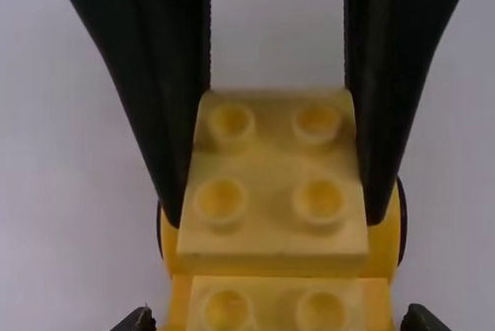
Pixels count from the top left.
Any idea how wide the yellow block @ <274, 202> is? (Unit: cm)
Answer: I'd estimate 3.2 centimeters.
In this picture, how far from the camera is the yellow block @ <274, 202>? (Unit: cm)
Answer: It's about 7.0 centimeters away.
